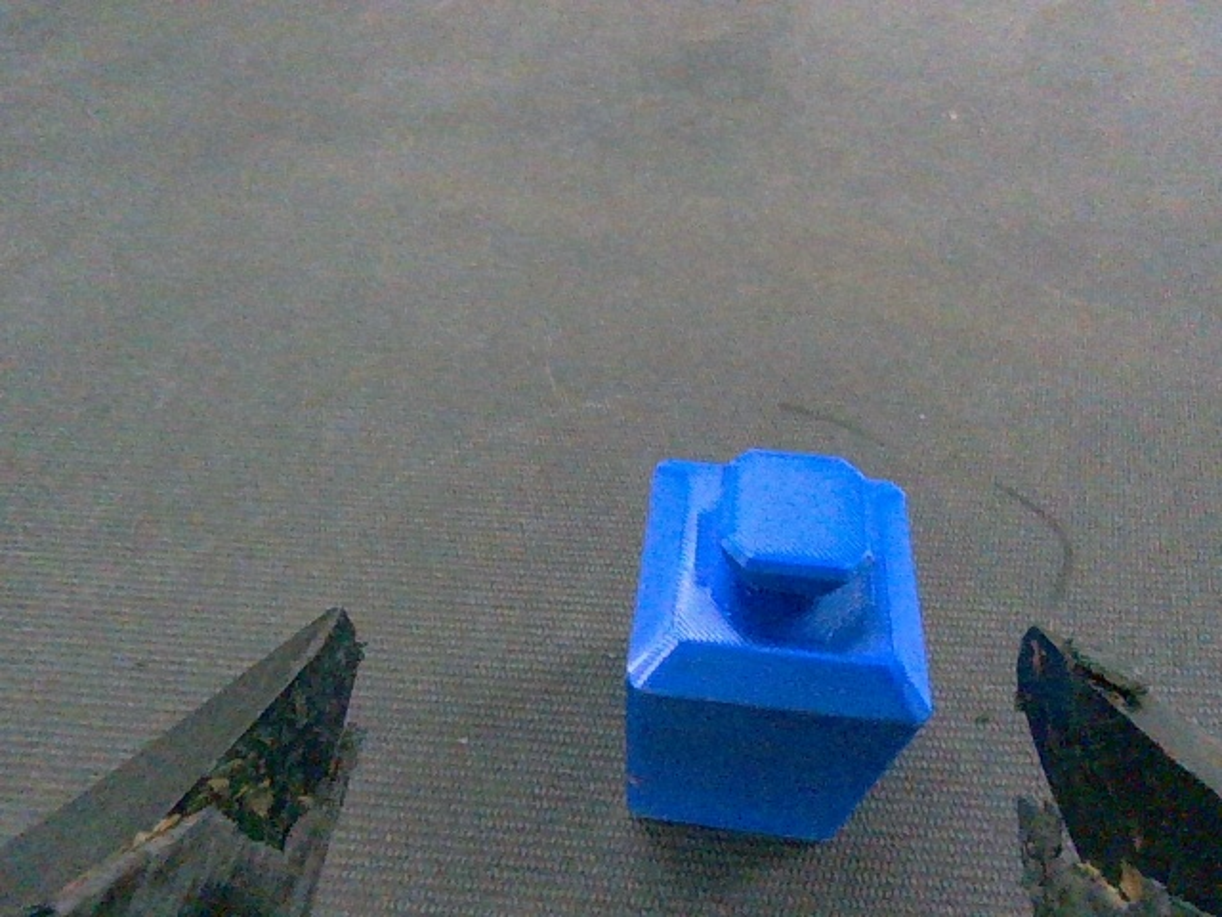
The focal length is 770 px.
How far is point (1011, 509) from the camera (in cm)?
23.6
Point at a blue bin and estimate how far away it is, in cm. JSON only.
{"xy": [778, 673], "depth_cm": 11.1}
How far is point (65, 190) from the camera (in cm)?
36.6
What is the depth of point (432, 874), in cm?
16.5
